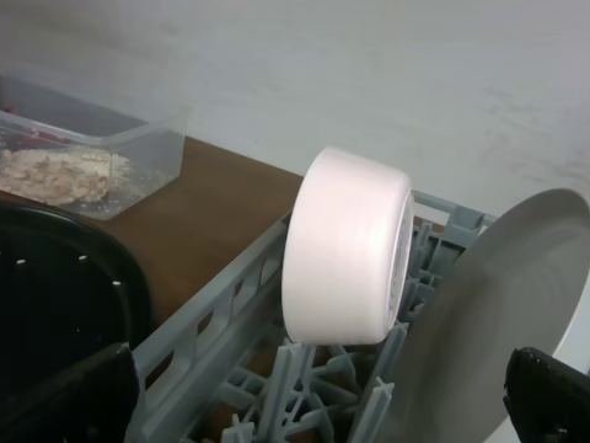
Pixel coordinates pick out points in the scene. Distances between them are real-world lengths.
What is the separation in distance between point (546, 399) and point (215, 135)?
69.5 cm

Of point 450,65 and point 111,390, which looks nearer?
point 111,390

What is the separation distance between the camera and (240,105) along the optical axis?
67.6 cm

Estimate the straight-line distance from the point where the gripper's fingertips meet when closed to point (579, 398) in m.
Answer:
0.052

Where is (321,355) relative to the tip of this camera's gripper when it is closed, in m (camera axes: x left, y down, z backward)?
(-0.015, 0.073, -0.226)

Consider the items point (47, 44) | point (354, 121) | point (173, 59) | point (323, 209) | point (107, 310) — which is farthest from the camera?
point (47, 44)

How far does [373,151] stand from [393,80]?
10.8 cm

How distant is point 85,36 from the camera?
0.755m

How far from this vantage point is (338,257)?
0.188 m

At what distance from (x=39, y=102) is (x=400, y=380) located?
1.984 feet

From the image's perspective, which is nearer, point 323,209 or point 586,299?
point 586,299

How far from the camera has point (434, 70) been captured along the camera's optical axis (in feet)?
1.754

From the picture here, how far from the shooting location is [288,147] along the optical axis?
668mm

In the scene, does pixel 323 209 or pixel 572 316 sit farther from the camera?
pixel 323 209

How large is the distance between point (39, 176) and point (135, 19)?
1.327ft

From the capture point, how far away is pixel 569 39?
45.9 cm

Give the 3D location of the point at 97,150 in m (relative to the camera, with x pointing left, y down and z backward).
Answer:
(0.189, -0.068, -0.395)

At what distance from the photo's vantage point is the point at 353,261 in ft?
0.619

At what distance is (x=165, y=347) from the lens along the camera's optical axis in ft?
0.640

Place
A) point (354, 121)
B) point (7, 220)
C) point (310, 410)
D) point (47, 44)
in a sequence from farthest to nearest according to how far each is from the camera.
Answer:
point (47, 44) → point (354, 121) → point (7, 220) → point (310, 410)

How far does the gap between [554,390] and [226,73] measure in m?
0.674

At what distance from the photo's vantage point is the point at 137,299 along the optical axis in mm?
344

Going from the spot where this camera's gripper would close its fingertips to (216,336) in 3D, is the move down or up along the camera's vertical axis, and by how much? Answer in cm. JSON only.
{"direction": "down", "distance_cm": 3.6}

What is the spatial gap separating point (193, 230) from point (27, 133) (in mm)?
182

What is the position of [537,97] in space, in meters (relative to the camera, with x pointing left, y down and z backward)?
(-0.316, -0.161, -0.494)

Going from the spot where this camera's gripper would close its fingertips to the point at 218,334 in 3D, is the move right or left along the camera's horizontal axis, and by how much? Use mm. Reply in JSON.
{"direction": "left", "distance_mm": 53}

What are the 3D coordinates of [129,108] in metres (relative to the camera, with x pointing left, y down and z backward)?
(0.311, -0.213, -0.775)
